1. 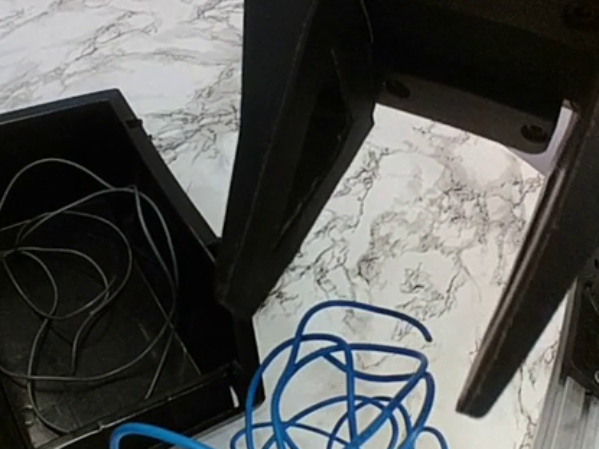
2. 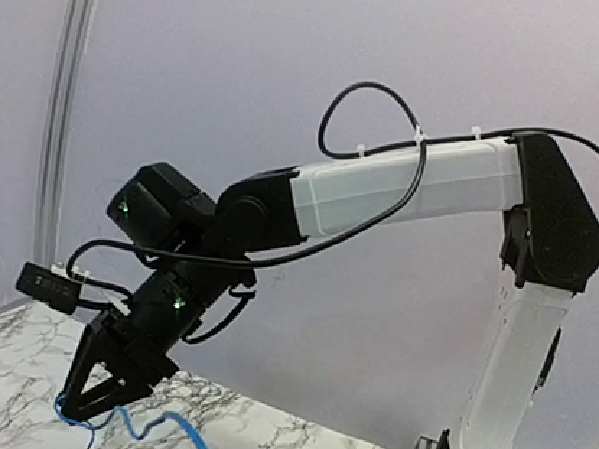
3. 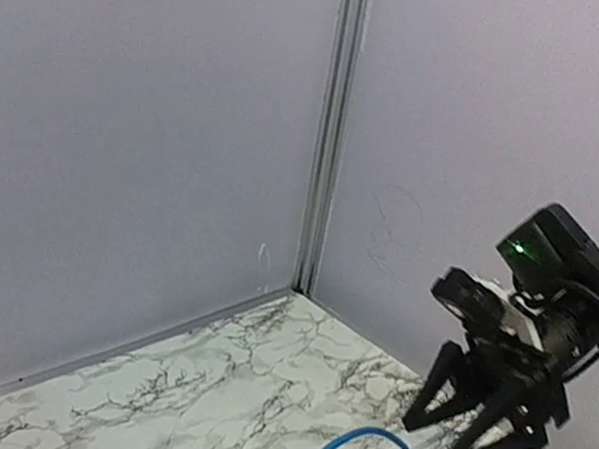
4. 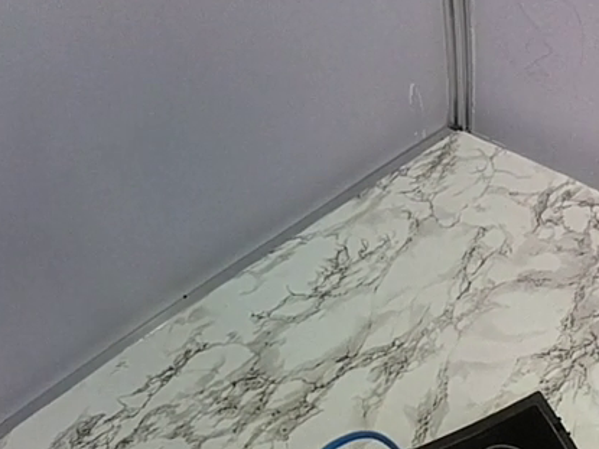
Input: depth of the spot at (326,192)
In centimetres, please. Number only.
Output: 69.0
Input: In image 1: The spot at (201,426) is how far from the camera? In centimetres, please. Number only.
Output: 19.4
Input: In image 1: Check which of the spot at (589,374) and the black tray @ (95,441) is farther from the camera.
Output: spot at (589,374)
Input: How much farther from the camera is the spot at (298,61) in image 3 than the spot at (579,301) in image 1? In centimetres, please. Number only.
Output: 35.0
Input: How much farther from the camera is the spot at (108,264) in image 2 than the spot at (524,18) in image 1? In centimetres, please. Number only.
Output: 70.7
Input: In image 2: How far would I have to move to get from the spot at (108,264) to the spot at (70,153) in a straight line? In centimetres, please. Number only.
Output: 20.9
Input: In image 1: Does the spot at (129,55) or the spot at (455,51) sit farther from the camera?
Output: spot at (129,55)
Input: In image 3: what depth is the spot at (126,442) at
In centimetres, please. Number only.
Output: 51.4
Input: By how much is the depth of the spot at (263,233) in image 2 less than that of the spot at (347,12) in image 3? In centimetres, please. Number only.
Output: 37.4
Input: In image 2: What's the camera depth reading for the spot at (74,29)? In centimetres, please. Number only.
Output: 72.4
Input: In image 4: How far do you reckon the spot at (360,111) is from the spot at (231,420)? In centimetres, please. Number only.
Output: 43.8
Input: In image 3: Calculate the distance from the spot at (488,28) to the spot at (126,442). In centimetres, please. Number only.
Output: 71.3
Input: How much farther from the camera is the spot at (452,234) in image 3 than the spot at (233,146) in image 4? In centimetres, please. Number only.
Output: 14.3
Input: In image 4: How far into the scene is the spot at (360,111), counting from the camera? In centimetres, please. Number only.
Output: 66.6
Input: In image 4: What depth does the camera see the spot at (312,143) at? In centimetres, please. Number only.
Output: 63.7
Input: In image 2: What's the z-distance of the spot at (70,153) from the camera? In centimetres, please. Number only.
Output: 78.5
